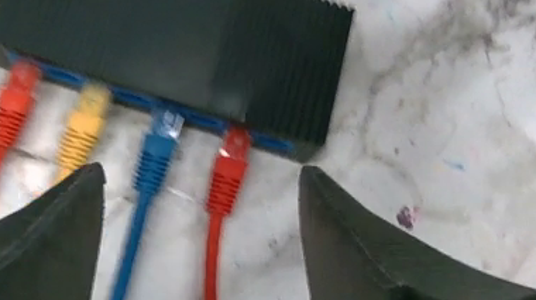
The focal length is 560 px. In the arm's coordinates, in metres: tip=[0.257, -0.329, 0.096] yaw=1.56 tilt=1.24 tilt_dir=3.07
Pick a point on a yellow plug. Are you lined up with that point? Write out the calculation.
Yellow plug: pixel (88, 119)
Where the gripper would land, going straight down: (173, 223)
Offset right in the image ≈ -0.035 m
Offset up in the image ≈ 0.036 m
Image right, in the arm's axes = (cos(yaw), sin(yaw)) = (cos(1.56), sin(1.56)) = (0.011, 1.000)
Image up, in the arm's axes = (-sin(yaw), cos(yaw)) = (-1.000, 0.011)
Move = offset right × image right + offset up × image up = -0.035 × (0.011, 1.000) + 0.036 × (-1.000, 0.011) = (-0.036, -0.035) m
Target = tip + move = (0.257, -0.329) + (-0.036, -0.035) = (0.221, -0.364) m
Length of the move = √((-0.036)² + (-0.035)²) = 0.050 m
Lined up (within 0.02 m)? 0.050 ≥ 0.02, so no
